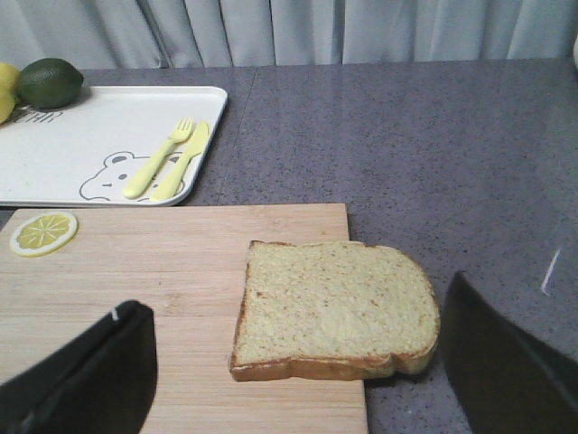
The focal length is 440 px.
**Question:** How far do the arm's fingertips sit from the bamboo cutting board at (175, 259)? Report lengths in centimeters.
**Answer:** From the fingertips, the distance to the bamboo cutting board at (175, 259) comes to 28.9 cm.

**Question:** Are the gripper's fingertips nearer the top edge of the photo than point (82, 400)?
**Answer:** Yes.

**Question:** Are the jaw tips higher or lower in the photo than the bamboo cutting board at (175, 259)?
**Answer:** The jaw tips are lower in the photo.

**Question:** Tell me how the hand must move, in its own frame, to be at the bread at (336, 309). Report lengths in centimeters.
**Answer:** Measured from the fingertips in the tool frame, the bread at (336, 309) lies 3.2 cm to the right, 11.0 cm down and 17.5 cm forward.

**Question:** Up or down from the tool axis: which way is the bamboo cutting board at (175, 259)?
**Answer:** For pointing at the bamboo cutting board at (175, 259), the required vertical shift in the end effector's frame is down.

